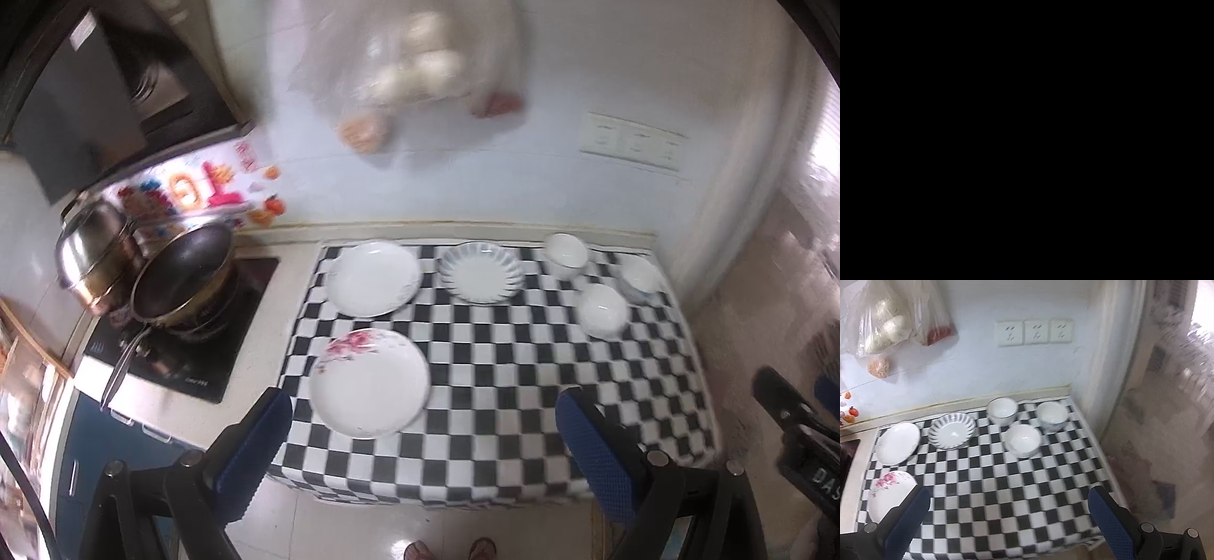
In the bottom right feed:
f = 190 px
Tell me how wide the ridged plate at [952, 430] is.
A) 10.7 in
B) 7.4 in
B
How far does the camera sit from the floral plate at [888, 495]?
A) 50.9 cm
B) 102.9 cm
A
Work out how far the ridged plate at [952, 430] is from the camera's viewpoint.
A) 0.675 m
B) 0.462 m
A
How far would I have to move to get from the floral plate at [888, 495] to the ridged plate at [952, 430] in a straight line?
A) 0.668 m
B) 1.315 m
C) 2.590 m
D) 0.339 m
D
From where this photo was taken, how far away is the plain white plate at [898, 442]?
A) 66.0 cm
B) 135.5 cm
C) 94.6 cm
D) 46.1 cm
A
